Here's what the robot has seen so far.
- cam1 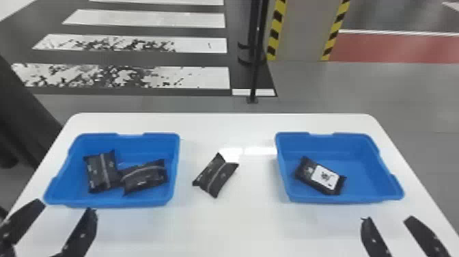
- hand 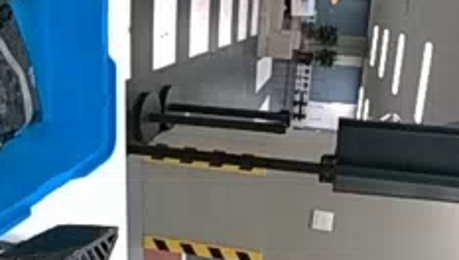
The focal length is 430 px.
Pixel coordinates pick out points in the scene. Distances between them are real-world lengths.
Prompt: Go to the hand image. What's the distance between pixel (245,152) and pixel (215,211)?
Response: The vector from pixel (245,152) to pixel (215,211) has a length of 0.42 m.

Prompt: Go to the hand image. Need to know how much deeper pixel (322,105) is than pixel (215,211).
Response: The depth offset of pixel (322,105) relative to pixel (215,211) is 7.26 m.

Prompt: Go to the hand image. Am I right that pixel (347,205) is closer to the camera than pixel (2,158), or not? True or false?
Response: False

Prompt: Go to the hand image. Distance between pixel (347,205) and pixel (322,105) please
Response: The 3D distance between pixel (347,205) and pixel (322,105) comes to 7.68 m.

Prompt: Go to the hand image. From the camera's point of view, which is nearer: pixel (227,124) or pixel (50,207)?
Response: Comparing pixel (227,124) and pixel (50,207), the smaller distance from the camera belongs to pixel (50,207).

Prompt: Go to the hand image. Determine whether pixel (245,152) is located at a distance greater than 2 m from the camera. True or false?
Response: True

